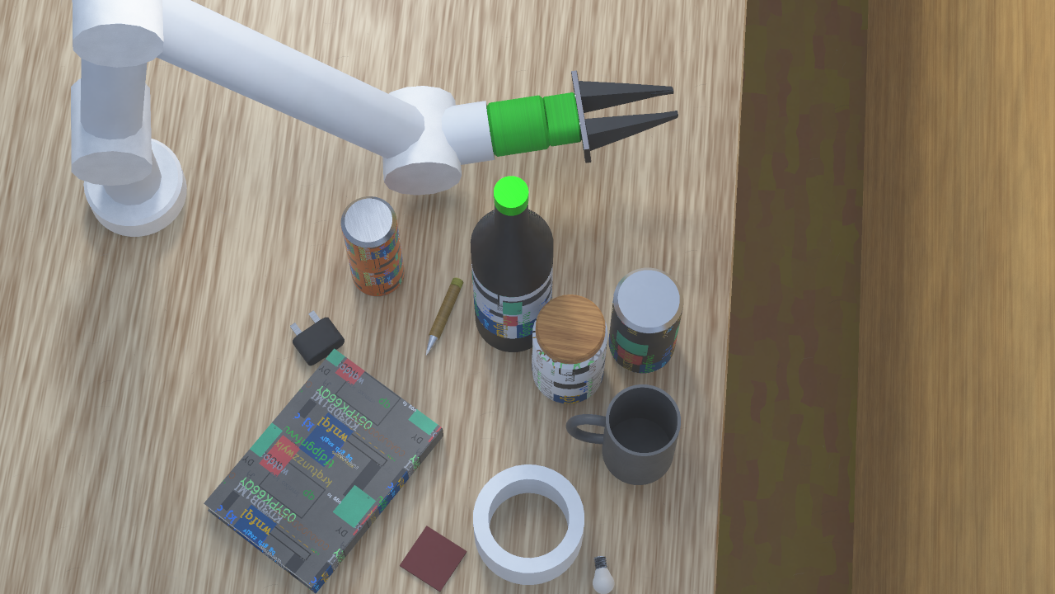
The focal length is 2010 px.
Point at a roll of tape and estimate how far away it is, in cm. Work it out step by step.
Pixel: (528, 484)
Edges: (473, 524), (583, 524)
Size in the image = 583 − 473 = 110 px
Real size ≈ 10.3 cm
Depth = focal length × real size / size in the image = 2010 × 10.3 / 110 = 188.2 cm
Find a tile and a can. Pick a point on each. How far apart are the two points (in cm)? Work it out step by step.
Tile: at (433, 558), depth ≈ 190.9 cm
Can: at (372, 246), depth ≈ 188.9 cm
Offset across the image ≈ 30.2 cm
Depth offset = 190.9 − 188.9 = 2.0 cm
Distance = √(offset across the image² + depth offset²) = √(30.2² + 2.0²) = 30.3 cm
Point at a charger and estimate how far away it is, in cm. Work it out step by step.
Pixel: (316, 339)
Edges: (297, 348), (333, 324)
Size in the image = √((333 − 297)² + (348 − 324)²) = 43 px
Real size ≈ 4.3 cm
Depth = focal length × real size / size in the image = 2010 × 4.3 / 43 = 201.0 cm
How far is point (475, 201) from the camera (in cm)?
204.9
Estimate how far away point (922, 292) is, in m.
2.373
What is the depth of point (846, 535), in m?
2.788
